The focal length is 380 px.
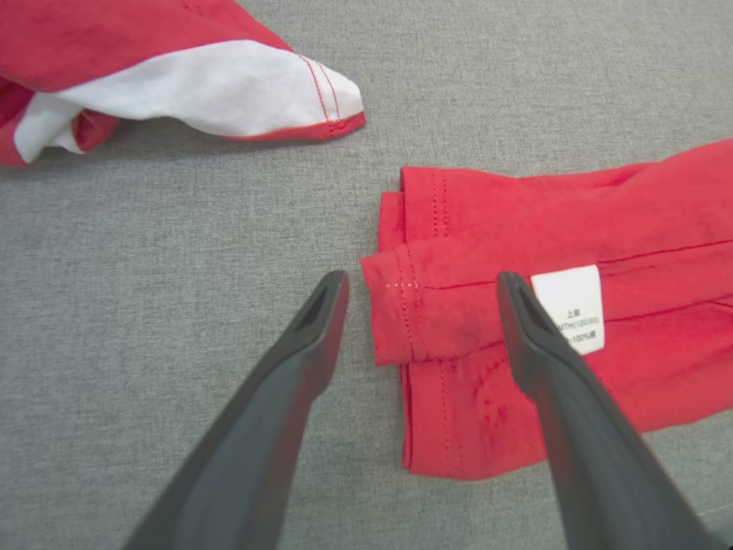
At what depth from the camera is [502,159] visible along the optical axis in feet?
0.567

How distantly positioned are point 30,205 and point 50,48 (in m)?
0.071

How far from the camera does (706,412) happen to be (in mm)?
122

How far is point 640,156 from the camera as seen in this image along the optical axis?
17.5 centimetres

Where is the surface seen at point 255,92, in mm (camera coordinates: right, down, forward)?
(-44, -73, 151)

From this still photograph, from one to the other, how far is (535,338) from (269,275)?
112 millimetres

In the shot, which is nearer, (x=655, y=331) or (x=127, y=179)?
(x=655, y=331)

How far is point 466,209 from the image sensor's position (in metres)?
0.148

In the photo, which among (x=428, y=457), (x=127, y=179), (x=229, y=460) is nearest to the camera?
(x=229, y=460)

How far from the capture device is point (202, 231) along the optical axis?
6.37 inches

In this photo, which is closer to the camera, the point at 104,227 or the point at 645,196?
the point at 645,196

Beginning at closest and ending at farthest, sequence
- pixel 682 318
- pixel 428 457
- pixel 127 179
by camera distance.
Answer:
pixel 428 457 → pixel 682 318 → pixel 127 179

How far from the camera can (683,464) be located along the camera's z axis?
14.9 cm

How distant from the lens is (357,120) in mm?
171

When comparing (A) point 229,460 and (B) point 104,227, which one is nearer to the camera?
(A) point 229,460

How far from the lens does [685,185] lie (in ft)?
0.443

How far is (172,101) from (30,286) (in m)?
0.093

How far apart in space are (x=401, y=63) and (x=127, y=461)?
21.2 centimetres

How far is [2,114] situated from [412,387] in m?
0.179

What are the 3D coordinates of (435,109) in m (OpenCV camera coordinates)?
(0.035, -0.083, 0.180)

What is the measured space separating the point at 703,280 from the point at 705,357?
33 millimetres

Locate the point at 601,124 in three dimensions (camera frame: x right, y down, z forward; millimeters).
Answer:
(125, -81, 180)

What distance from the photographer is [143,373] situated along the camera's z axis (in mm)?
149
